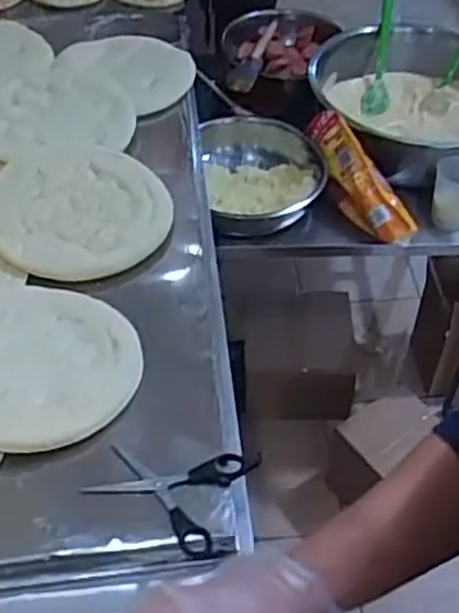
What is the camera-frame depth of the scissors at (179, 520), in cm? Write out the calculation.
Edge pixels: (80, 491), (260, 455)
True span across the line of sight ≈ 15.9 cm
Apparent span = √((260 − 80)² + (491 − 455)²) = 184 px
Focal length ≈ 750 px
Distance = focal length × true span ÷ apparent span = 750 × 15.9 ÷ 184 = 64.8 cm
